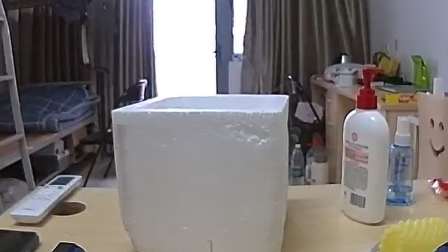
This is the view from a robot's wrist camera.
Q1. If the arms must not cross, with one working from the image's left and the other from its right, which object goes to the left arm, the blue spray bottle at <399, 161> or the white remote?
A1. the white remote

Q2. Which side of the white remote needs a block so the blue spray bottle at <399, 161> can't slide sideways into it, left or right, from the camera's view?
A2. right

Q3. Were the photo printed and hung upside down on a wall, which of the lotion bottle at <365, 157> or the white remote would be seen nearer the floor?
A3. the lotion bottle

